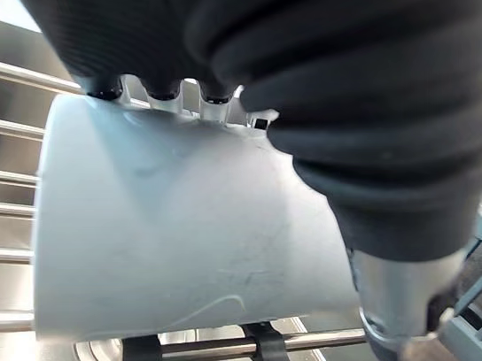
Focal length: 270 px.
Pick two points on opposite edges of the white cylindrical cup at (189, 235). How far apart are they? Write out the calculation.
Physical size ≈ 8.1 cm
Edge pixels: (178, 115), (198, 327)
Size in pixels = sqrt((198 - 178)^2 + (327 - 115)^2) = 213 px
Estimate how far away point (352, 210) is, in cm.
6.2
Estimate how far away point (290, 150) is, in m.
0.07
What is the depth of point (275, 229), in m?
0.10
